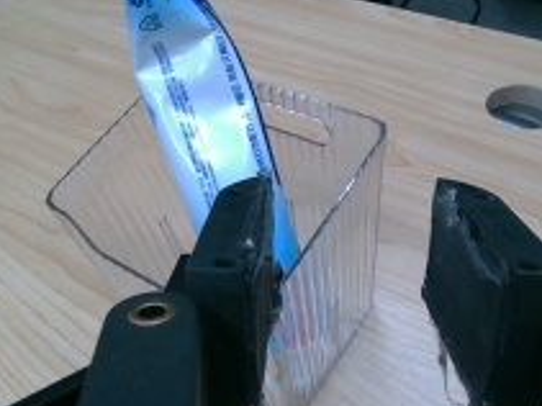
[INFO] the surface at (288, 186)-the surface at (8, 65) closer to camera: the surface at (288, 186)
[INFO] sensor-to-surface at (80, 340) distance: 30.4 cm
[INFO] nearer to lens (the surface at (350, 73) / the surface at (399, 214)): the surface at (399, 214)
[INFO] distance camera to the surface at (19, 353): 30.5 cm
